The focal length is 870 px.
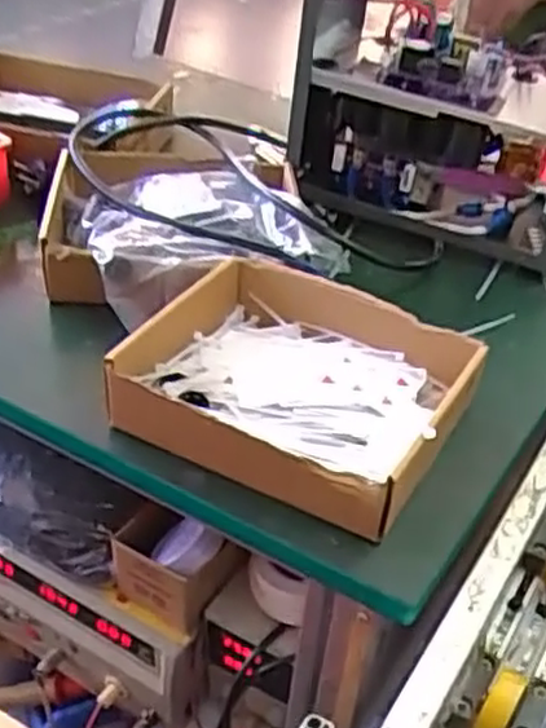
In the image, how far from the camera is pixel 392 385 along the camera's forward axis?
0.664 meters

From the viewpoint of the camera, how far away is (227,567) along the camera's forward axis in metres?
0.765

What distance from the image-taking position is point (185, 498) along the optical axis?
0.572 meters

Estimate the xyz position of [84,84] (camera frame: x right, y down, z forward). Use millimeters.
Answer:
(-210, -308, 1047)

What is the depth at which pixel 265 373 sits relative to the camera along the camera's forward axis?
0.654m

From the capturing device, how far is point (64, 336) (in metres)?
0.731

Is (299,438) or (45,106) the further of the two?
(45,106)

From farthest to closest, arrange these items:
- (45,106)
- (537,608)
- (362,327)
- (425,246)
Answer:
(45,106) → (425,246) → (362,327) → (537,608)

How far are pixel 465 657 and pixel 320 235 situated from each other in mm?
398

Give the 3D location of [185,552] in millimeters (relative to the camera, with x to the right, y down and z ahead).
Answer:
(-74, 160, 728)

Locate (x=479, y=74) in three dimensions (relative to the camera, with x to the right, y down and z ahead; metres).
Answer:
(0.189, -0.261, 0.836)

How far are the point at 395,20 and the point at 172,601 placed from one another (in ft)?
1.884

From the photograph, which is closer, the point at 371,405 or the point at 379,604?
the point at 379,604

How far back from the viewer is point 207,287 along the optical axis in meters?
0.715

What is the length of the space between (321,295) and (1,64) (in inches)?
22.27

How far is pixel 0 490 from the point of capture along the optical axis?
827mm

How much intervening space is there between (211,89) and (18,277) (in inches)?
21.06

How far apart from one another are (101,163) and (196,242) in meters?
0.191

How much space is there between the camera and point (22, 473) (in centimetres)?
81.7

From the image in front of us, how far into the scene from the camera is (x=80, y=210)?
0.824 meters

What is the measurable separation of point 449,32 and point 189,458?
1.657 feet

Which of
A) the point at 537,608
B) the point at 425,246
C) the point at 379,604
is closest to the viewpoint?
the point at 379,604

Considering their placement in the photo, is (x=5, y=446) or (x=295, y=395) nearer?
(x=295, y=395)
